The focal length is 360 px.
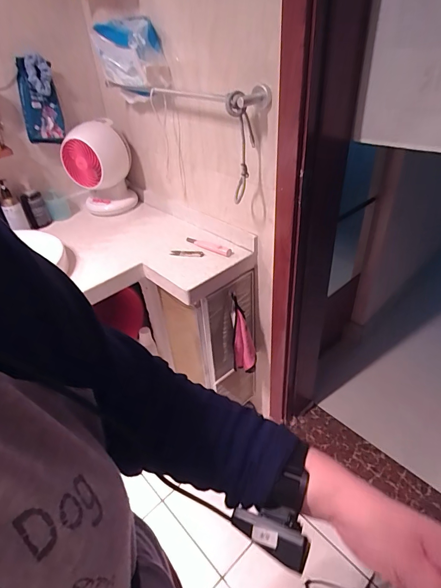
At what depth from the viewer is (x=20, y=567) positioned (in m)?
0.182

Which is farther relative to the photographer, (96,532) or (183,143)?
(183,143)

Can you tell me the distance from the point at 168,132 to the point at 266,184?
1.181 ft

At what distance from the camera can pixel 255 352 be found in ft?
3.911

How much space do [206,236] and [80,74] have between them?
2.017 ft

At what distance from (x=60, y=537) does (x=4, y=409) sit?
0.076 m

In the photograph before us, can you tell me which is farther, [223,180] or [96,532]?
[223,180]

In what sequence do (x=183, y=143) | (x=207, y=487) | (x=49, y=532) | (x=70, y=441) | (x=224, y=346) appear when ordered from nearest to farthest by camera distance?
(x=49, y=532), (x=70, y=441), (x=207, y=487), (x=183, y=143), (x=224, y=346)

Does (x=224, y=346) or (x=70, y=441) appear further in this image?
(x=224, y=346)

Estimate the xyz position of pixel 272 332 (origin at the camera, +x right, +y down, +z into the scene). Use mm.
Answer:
(165, 122, 1151)

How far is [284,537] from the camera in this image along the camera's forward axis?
0.316m

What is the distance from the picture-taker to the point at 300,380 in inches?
52.48

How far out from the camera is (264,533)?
1.054 feet

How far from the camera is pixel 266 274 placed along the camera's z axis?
1040 mm

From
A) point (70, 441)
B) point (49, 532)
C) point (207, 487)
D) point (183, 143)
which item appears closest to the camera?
point (49, 532)

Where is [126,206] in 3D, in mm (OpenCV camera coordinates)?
(-319, -296, 1236)

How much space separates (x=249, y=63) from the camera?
0.769 metres

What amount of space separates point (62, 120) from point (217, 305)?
0.740 metres

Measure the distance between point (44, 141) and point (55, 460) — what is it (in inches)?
45.21

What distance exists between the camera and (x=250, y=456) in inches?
13.13

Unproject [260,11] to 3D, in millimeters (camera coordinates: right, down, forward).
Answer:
(75, -530, 684)

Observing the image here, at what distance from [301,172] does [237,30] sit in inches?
12.60

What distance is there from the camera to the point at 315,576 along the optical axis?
1.052 m
